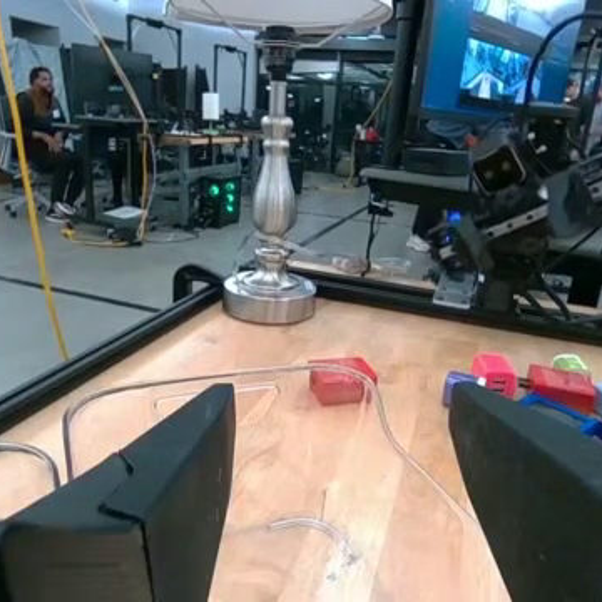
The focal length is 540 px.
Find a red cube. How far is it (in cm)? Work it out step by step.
Location: (566, 387)
Endpoints: (531, 383), (595, 395)
Size in pixels = sqrt((595 - 531)^2 + (395 - 383)^2) = 65 px
Actual size: about 5.7 cm
Distance from the camera = focal length * actual size / size in pixels = 540 * 5.7 / 65 = 47.4 cm
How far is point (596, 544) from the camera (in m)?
0.064
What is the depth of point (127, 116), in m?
4.365
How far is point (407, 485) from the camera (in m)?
0.394
